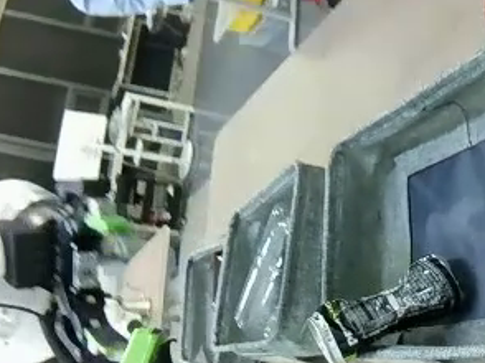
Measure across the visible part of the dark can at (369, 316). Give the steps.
Actual size: about 13.3 cm
Opposite edges: (315, 344), (454, 273)
Size in pixels = sqrt((454 - 315)^2 + (344 - 273)^2) = 156 px
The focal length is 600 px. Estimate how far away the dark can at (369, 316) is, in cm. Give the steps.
Distance = focal length * actual size / size in pixels = 600 * 13.3 / 156 = 51.2 cm
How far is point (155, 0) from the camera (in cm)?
140.3
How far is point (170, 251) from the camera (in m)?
2.549
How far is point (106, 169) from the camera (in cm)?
517.3
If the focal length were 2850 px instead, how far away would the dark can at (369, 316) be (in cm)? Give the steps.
Distance = focal length * actual size / size in pixels = 2850 * 13.3 / 156 = 243.0 cm
